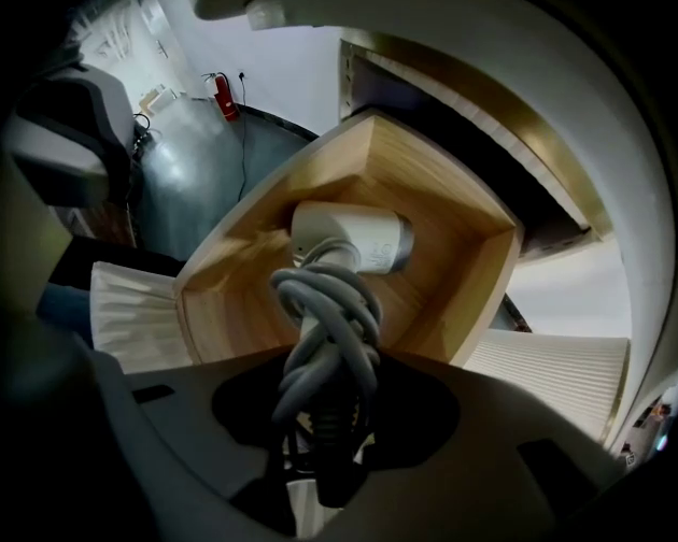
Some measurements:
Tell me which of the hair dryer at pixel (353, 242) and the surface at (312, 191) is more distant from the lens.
the surface at (312, 191)
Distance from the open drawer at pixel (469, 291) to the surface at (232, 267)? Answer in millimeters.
252 mm
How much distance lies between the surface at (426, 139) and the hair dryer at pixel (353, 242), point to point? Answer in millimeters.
144 mm
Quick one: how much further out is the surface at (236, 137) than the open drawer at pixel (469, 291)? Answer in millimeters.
865 mm
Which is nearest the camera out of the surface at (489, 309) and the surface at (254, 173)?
the surface at (489, 309)
